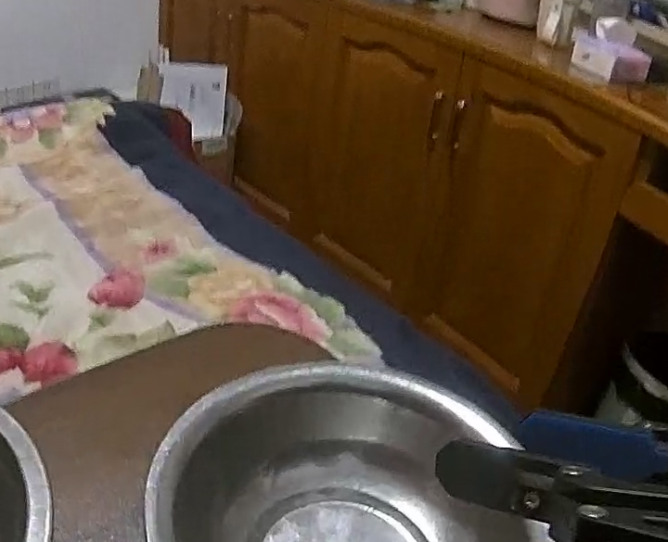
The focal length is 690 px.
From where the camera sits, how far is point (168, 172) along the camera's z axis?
1.06 metres

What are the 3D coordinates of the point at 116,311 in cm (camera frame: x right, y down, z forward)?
(-24.1, 4.2, 74.4)

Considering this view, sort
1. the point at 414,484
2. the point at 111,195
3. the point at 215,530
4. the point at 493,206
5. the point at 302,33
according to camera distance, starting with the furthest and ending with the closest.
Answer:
the point at 302,33
the point at 493,206
the point at 111,195
the point at 414,484
the point at 215,530

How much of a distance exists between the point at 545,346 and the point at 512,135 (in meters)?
0.39

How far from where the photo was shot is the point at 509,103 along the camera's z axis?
117.4 centimetres

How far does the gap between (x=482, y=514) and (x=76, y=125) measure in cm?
110.1

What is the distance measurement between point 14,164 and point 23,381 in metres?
0.53

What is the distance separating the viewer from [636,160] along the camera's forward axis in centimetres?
102.4

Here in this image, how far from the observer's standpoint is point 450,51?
1.24 m

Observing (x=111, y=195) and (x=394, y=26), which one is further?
(x=394, y=26)

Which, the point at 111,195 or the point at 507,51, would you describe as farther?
the point at 507,51

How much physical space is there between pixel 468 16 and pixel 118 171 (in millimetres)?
824

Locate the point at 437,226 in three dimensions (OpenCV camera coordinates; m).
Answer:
(0.207, -0.093, 1.378)

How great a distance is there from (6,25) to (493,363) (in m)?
1.53

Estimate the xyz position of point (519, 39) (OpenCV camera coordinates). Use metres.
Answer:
(0.369, -0.468, 1.281)

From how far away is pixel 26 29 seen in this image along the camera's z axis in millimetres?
1736

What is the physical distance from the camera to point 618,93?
1064mm

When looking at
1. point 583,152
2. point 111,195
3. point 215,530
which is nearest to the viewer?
point 215,530

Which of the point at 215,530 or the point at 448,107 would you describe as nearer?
the point at 215,530

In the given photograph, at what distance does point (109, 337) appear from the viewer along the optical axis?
0.70 metres

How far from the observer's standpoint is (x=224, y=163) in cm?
184.4

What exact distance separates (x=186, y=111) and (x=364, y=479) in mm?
1738

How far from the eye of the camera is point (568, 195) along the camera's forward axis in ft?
3.70
